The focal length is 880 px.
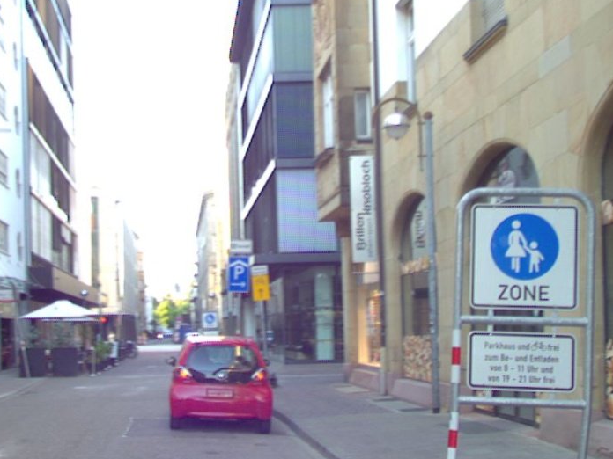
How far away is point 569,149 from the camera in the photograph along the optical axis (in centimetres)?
1003

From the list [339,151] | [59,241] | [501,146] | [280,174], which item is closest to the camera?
[501,146]

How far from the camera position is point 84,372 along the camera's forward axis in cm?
3269

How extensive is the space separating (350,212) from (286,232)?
1557 cm

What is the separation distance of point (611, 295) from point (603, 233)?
339mm

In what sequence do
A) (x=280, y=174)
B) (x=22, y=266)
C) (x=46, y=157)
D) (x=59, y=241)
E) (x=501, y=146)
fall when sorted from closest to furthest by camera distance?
(x=501, y=146), (x=280, y=174), (x=22, y=266), (x=46, y=157), (x=59, y=241)

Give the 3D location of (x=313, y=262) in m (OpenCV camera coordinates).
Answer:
(0.17, 1.24, 33.68)

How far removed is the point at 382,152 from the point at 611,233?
13.1m

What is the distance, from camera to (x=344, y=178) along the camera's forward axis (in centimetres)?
1896

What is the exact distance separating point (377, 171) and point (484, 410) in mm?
6467

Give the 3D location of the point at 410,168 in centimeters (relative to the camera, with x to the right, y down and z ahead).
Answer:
(178, -101, 1614)

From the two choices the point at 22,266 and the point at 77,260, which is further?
the point at 77,260

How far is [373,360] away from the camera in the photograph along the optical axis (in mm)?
21544

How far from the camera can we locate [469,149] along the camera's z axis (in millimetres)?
13139

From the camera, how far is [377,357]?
20.4m

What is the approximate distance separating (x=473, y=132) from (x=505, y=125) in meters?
1.07

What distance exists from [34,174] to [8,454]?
112 feet

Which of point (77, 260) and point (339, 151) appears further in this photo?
point (77, 260)

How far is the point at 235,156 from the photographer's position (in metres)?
58.6

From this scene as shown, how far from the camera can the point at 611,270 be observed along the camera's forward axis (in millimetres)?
5184

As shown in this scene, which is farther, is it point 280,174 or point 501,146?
point 280,174

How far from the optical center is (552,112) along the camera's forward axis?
10469 mm

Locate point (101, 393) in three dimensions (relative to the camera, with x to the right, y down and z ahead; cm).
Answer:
(-536, 417, 2228)
